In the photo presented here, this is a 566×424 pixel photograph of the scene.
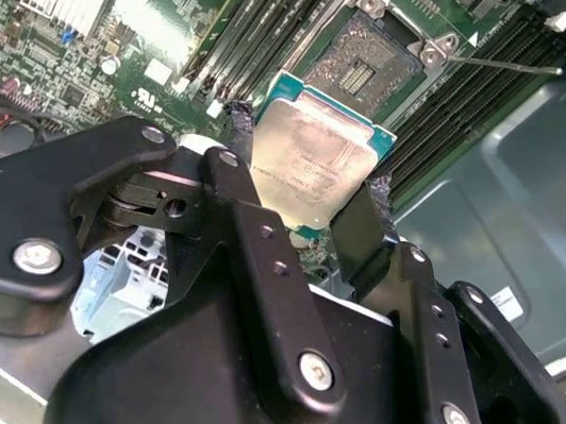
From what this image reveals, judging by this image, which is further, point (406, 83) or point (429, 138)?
point (429, 138)

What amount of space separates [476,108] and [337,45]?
9.4 centimetres

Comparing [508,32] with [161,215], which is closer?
[161,215]

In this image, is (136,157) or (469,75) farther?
(469,75)

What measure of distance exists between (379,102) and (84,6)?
0.568ft

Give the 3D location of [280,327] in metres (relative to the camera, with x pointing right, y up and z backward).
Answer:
(0.000, -0.018, -0.066)

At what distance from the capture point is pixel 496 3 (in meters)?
0.22

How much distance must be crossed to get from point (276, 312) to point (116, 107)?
9.13 inches

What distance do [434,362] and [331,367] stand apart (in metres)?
0.03

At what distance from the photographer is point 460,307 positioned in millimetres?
112

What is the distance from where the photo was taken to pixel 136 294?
24.2 cm

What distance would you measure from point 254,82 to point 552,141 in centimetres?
16.7

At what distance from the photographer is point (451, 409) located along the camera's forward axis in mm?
71

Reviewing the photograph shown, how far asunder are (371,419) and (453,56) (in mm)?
221

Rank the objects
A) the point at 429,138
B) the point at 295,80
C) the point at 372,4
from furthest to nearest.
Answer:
1. the point at 429,138
2. the point at 372,4
3. the point at 295,80

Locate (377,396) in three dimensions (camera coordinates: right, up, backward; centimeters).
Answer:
(1.6, -3.2, -7.4)

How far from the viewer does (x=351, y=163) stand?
14.4cm

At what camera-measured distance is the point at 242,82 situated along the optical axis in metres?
0.24

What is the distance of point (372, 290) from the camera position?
120mm

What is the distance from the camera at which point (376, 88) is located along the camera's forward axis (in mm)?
248

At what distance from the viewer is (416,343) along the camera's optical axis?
8.3 centimetres

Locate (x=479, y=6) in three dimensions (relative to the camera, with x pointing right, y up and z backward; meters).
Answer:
(0.102, 0.107, -0.218)

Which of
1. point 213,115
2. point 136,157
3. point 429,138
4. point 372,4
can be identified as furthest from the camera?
point 429,138
